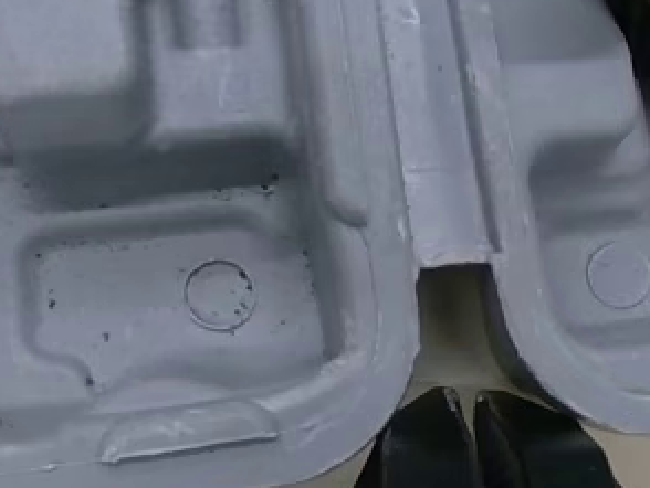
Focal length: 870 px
Prompt: how far away is point x=487, y=274 from the camera in this shot
Report lengths in metres.
Response: 0.087

Prompt: What's the 3D distance point x=562, y=179 to point x=129, y=47 in metres?
Response: 0.049

Prompt: I'd like the distance from the camera to point x=129, y=47. Report lengths in metres.
Response: 0.095

Prompt: the depth at point x=538, y=361 in metres?
Response: 0.082

Prompt: Tell me the distance between the camera and point x=301, y=270. Report lengths in metres.
Response: 0.099

Prompt: whether point x=562, y=179 is farther from the viewer than point x=370, y=418
Reply YES or NO.
Response: YES

Prompt: What's the distance from my viewpoint to point x=242, y=363 in metres?
Response: 0.097

